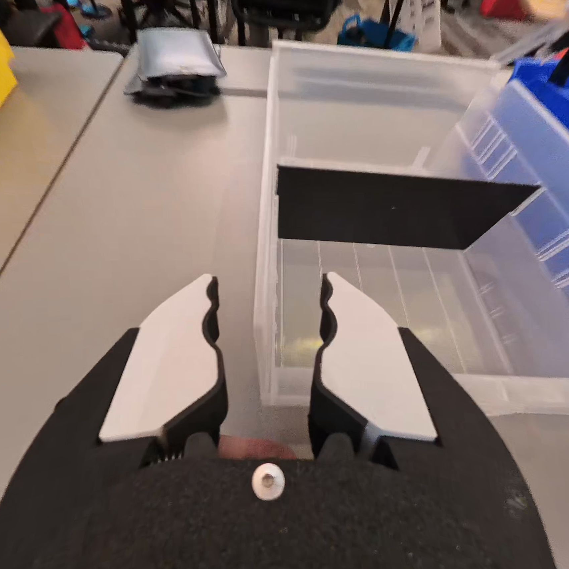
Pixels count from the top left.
Along the viewing direction, how far away is the grey pouch at (178, 66)? Tell me briefly.
35.2 cm or so.
How far is the point at (280, 262) from where the picture was taken? Tell me briefly.
24.4 cm or so.
Camera-to-black divider at (385, 208) range? Tell me briefly.
I'd say 22.5 cm.
Which has the larger depth value, the point at (262, 77) or the point at (550, 273)? Tell me briefly.
The point at (262, 77) is farther.
If I'm looking through this camera, how far away is the point at (58, 350)? Tell me briefly.
The depth is 18.2 cm.
From where the camera sits, does the point at (440, 51) lie nearer than the point at (289, 416)? Return a boolean.
False
Not the pixel distance, the real one: how far is the black divider at (385, 208) from the point at (440, 51)? Tell me briefly.
My estimate is 331.0 cm.
